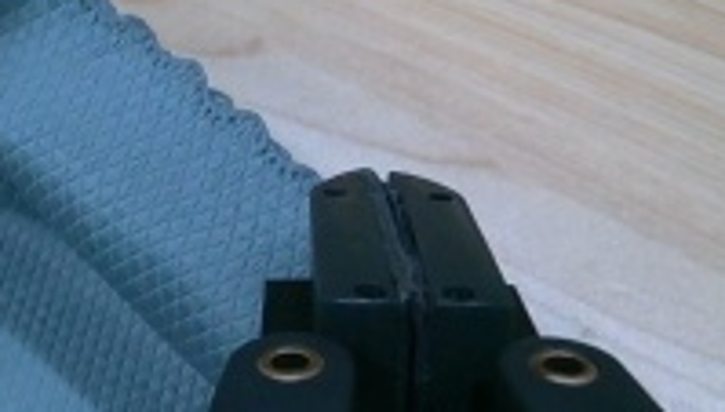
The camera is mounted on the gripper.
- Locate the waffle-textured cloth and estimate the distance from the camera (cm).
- (56,308), 13.9 cm
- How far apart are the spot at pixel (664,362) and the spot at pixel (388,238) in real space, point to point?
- approx. 9.1 cm
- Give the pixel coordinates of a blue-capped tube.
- no blue-capped tube in this image
